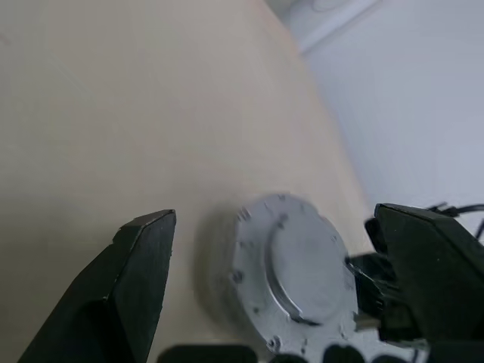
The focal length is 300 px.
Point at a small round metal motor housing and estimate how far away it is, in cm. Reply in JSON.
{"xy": [283, 283], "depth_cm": 14.7}
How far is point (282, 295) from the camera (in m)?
0.145
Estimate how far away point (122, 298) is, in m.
0.062
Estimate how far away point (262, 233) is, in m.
0.163
